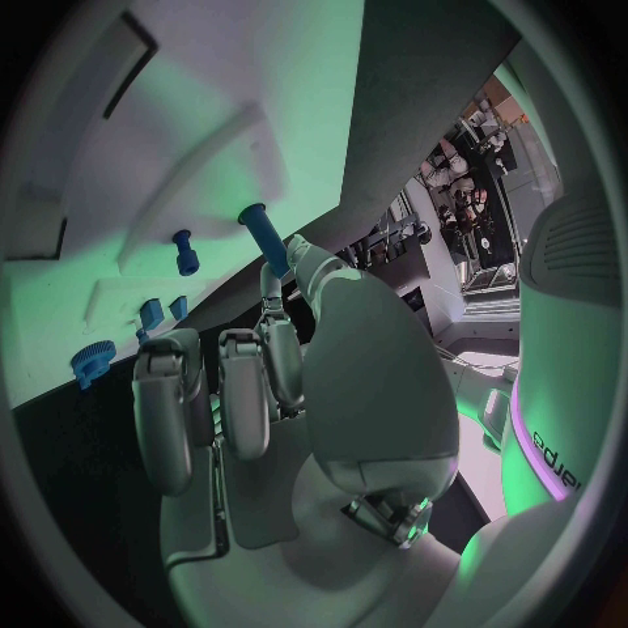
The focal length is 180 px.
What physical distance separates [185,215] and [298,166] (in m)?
0.08

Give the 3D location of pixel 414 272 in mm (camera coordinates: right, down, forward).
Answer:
(877, -273, 1305)

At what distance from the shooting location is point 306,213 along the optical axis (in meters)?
0.18

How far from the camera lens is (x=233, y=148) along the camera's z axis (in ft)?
0.20

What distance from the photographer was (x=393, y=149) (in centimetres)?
14.7

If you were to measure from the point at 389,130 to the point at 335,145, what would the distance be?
0.06 m

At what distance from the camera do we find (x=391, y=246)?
4.398ft

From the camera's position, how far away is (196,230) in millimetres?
94

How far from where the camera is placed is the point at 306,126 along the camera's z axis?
7.6 centimetres

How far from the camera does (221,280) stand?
207 millimetres

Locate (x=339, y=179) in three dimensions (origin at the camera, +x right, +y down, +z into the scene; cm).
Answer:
(3.0, -10.4, 15.2)

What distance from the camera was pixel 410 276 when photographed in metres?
1.31

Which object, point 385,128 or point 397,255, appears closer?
point 385,128

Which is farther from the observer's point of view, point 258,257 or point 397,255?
point 397,255

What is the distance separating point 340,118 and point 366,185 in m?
0.15

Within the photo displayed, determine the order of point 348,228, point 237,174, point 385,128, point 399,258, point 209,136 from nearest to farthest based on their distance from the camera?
point 209,136 < point 237,174 < point 385,128 < point 348,228 < point 399,258

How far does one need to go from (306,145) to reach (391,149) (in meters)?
0.12
